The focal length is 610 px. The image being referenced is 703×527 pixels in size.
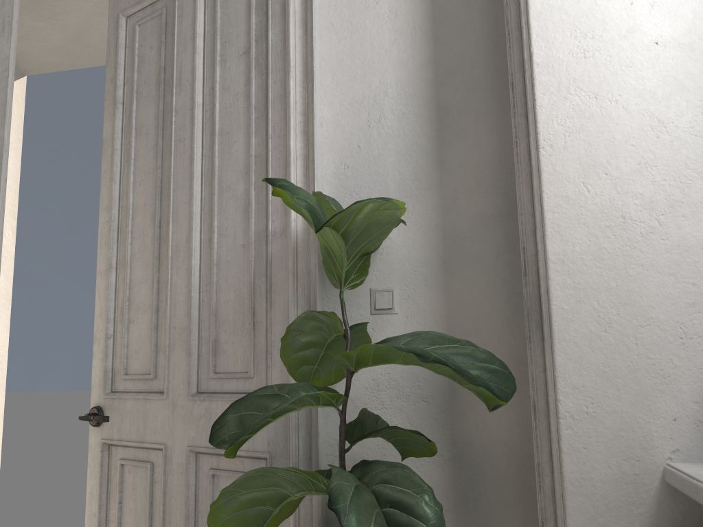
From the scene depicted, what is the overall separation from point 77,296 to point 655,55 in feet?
146

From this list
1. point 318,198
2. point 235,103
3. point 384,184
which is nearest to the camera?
point 318,198

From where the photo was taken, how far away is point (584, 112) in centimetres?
141

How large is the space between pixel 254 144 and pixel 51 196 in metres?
42.7

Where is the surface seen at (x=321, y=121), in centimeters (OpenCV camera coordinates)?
(-9, -47, 193)

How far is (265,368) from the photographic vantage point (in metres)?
1.93

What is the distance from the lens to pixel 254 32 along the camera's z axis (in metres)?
2.14

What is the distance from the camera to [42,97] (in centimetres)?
3765

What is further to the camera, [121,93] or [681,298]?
[121,93]

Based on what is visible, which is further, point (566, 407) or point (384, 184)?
point (384, 184)

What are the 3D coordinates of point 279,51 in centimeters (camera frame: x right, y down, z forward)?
(-24, -73, 203)

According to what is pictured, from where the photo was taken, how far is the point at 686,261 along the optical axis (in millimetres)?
1315

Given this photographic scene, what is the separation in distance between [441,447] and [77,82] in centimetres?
4182

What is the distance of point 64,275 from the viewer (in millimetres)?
41079

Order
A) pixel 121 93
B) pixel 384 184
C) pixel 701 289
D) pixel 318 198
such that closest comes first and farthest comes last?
pixel 701 289
pixel 318 198
pixel 384 184
pixel 121 93

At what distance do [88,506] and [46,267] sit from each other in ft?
141

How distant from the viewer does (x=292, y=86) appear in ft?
6.44

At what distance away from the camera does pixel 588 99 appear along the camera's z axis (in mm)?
1410

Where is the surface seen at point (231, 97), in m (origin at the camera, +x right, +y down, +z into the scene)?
(-0.43, -0.61, 2.17)

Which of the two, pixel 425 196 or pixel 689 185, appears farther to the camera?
pixel 425 196

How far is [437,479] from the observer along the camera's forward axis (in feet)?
5.57

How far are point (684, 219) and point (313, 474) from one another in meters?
1.00

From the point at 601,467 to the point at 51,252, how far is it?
145 ft
